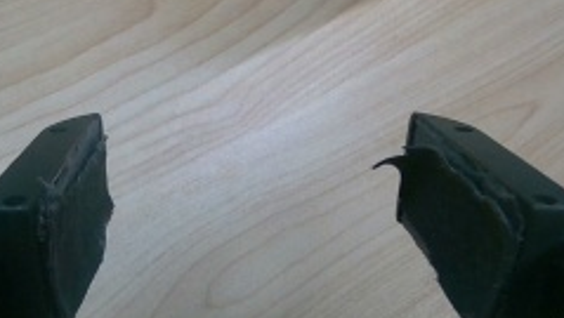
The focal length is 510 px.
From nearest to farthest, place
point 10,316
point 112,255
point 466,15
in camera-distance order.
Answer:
point 10,316
point 112,255
point 466,15

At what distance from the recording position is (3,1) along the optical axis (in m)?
0.209

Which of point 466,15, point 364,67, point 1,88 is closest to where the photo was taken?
point 1,88

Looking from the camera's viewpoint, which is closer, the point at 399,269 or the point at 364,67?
the point at 399,269

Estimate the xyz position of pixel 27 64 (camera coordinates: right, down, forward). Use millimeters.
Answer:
(-102, -38, 194)

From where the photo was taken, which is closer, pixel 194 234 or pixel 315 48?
pixel 194 234

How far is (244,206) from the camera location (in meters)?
0.176

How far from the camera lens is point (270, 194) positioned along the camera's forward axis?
0.590 ft

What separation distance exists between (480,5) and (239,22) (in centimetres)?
11.2

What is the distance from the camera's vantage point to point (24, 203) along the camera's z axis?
0.070m

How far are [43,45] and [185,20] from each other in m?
0.060

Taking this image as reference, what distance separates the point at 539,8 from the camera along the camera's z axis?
9.85 inches

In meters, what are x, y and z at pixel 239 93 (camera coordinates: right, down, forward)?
(-0.017, -0.026, 0.200)

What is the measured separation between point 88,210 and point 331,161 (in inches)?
4.50

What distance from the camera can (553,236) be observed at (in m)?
0.078

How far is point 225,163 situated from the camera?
0.601 ft

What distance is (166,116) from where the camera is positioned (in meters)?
0.190

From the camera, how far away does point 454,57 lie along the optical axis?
0.742 ft

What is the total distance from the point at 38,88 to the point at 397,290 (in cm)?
14.9

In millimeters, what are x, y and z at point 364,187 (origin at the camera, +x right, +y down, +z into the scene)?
(28, 10, 187)

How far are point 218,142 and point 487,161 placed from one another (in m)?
0.113

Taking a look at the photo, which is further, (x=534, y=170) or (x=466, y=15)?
(x=466, y=15)

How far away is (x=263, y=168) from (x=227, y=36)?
0.212ft
